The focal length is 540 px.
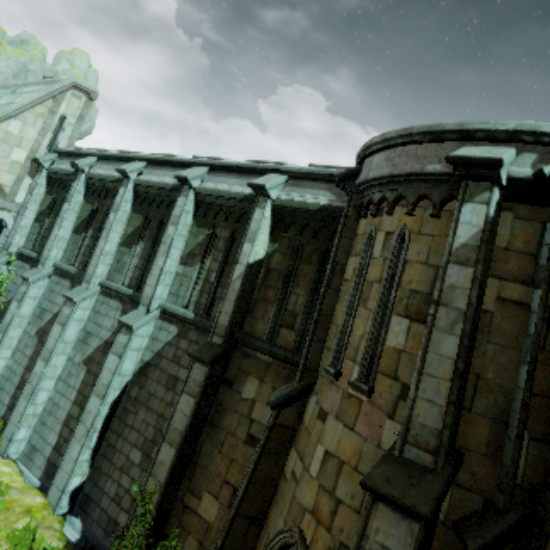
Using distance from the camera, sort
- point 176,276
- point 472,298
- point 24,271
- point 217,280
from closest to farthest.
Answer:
point 472,298
point 217,280
point 176,276
point 24,271

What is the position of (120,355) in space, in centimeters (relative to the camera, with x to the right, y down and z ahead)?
(-413, 204, 1718)

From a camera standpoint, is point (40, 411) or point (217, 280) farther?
point (40, 411)

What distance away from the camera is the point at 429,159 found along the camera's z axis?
26.8 ft

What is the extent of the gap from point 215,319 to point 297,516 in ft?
21.8

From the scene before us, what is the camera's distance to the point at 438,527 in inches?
284

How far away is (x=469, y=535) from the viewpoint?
6.62 meters

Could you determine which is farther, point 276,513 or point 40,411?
point 40,411

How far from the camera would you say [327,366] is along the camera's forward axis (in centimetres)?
967

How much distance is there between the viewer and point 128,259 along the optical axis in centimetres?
1962

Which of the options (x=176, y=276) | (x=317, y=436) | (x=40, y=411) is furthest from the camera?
(x=40, y=411)

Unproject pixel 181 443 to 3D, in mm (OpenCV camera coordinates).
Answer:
(-1985, 3747, 14371)

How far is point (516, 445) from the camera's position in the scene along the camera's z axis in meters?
6.54

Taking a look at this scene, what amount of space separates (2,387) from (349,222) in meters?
16.3

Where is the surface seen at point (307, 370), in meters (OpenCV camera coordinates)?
(0.69, 1.70, 10.75)

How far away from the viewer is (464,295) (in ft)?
23.6

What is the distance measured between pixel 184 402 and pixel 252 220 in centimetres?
471

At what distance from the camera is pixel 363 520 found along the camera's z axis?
24.1 ft

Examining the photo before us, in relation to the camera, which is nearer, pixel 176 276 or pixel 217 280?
pixel 217 280

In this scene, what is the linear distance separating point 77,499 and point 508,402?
13.6 meters

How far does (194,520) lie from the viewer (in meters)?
14.1

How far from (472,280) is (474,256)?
333 mm

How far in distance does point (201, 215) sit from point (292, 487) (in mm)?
9566
